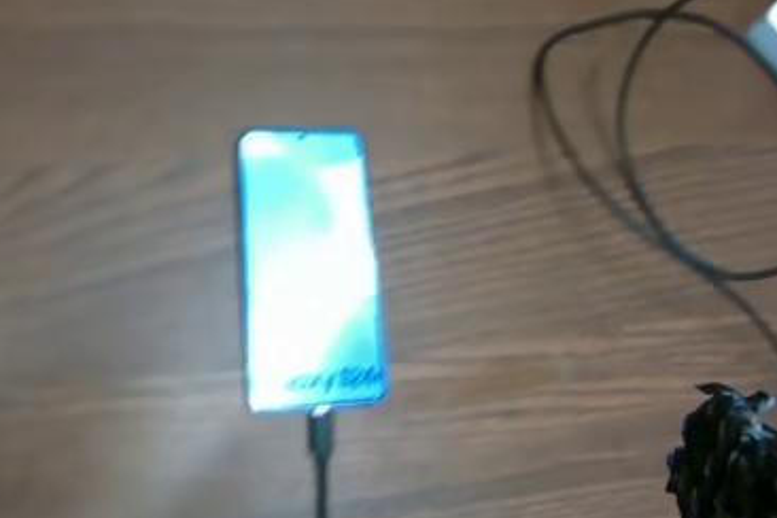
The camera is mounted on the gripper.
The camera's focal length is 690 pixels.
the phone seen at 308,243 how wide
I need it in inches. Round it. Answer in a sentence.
The width across the phone seen at 308,243 works out to 3 inches.
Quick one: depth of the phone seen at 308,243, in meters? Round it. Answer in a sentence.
The phone seen at 308,243 appears at a camera distance of 0.39 meters.
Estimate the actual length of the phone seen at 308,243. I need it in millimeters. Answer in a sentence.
Lengthwise, the phone seen at 308,243 comes in at around 159 millimeters.
